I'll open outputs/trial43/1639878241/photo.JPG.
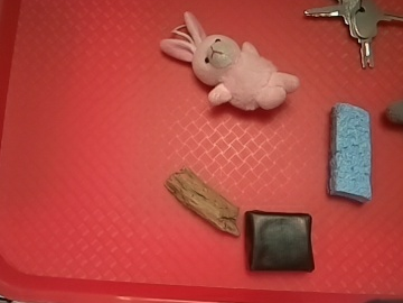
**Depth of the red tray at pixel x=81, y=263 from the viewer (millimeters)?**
278

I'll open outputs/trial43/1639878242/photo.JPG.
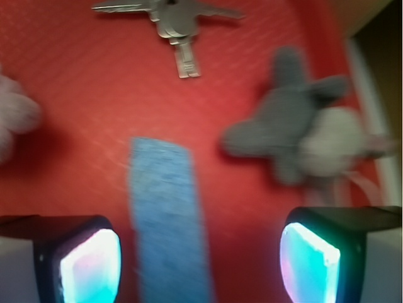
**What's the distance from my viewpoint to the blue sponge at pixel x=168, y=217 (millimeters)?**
80

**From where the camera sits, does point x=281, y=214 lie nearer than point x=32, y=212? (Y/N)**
N

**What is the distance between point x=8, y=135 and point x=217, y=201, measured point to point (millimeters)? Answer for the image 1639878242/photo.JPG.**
91

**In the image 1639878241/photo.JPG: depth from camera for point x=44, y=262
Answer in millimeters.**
278

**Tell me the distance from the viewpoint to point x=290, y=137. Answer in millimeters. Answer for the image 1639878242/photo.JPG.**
95

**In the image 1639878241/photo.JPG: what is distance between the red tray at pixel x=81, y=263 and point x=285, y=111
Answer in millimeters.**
199

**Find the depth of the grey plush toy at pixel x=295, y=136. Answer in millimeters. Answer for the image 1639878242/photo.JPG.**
95

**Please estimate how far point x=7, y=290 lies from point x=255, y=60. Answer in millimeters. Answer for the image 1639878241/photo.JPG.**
253

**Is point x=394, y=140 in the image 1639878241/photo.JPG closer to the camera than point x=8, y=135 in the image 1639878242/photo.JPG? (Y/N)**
N

